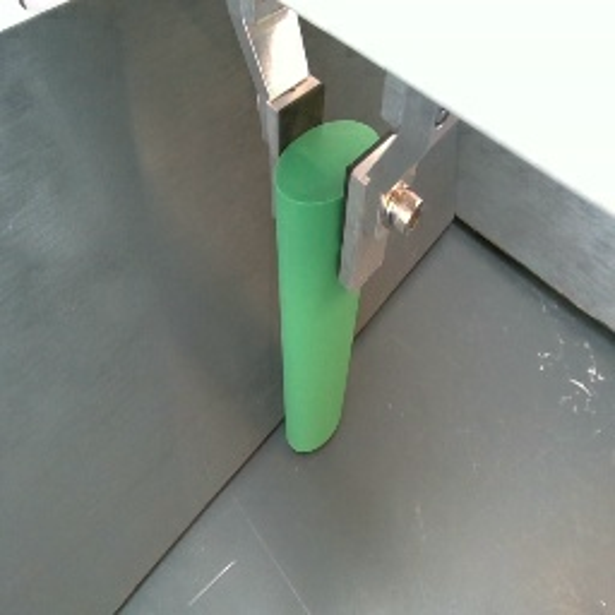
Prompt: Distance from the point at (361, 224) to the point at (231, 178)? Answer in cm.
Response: Roughly 13.0 cm.

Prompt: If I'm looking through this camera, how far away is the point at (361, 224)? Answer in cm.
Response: Roughly 12.0 cm.

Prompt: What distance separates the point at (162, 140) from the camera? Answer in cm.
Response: Roughly 20.7 cm.

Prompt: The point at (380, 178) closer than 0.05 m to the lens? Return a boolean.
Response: False

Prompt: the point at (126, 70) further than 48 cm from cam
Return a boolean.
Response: False

